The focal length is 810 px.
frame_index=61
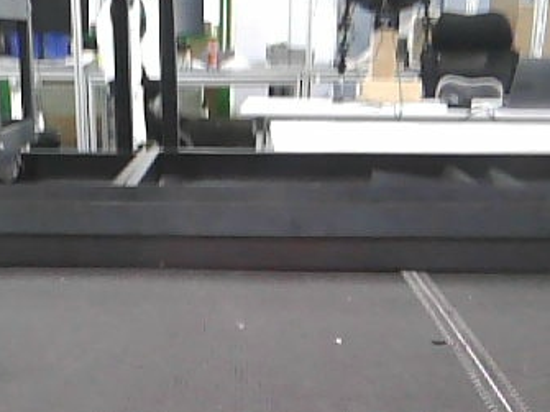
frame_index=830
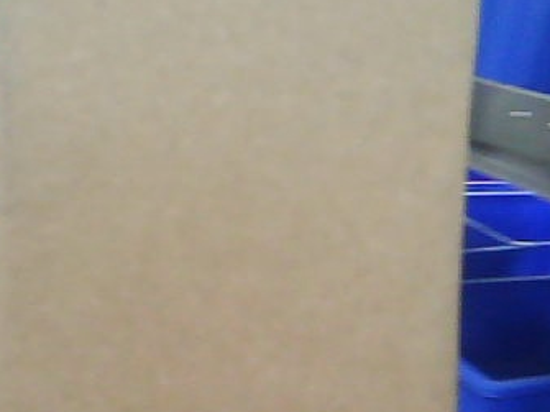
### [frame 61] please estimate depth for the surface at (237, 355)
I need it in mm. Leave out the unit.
694

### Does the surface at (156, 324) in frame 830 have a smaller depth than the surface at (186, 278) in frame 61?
Yes

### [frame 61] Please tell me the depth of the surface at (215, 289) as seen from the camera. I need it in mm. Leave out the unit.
863

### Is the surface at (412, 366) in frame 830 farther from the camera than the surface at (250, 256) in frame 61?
No

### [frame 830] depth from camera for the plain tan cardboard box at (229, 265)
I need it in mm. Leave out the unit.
82

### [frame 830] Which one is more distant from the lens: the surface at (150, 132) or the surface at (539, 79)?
surface at (539, 79)

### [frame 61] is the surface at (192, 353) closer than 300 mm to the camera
No

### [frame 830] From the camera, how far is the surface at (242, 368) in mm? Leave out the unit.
83

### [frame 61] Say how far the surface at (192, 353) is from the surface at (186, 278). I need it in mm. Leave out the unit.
212

